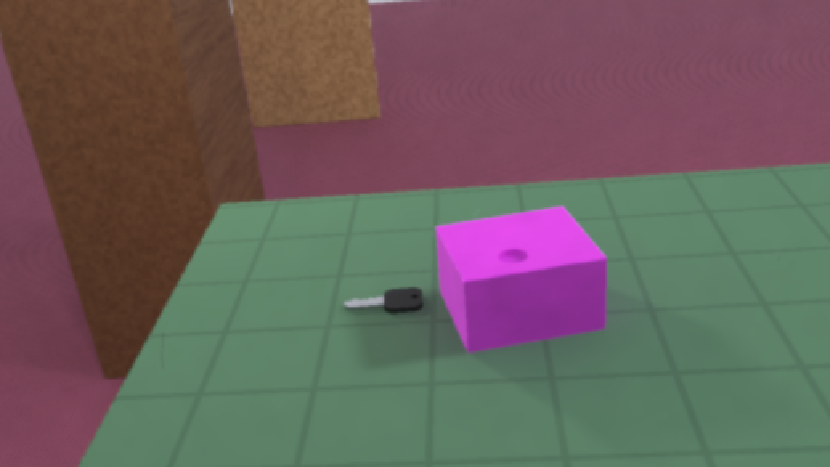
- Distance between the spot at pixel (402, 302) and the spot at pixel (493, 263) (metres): 0.067
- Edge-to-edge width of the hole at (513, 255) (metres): 0.014
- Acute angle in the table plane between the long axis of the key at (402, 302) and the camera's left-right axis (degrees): 1
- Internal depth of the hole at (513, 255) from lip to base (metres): 0.004
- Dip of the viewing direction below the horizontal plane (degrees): 26
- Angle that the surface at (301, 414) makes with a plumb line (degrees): 90
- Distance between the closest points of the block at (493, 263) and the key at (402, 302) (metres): 0.010
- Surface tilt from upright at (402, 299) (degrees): 89
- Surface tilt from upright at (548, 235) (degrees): 90
